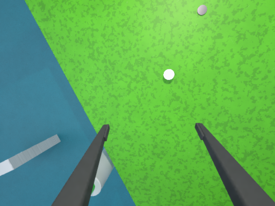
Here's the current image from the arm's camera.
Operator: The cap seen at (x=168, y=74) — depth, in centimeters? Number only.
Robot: 36.1
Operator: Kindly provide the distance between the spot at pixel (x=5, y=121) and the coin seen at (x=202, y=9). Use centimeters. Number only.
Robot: 227.0
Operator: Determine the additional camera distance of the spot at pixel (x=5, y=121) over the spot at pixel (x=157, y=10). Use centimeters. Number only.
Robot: 128.0
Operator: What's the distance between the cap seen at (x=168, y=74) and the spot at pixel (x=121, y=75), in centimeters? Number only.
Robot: 14.3
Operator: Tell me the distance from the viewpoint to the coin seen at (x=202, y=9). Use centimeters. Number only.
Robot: 33.3
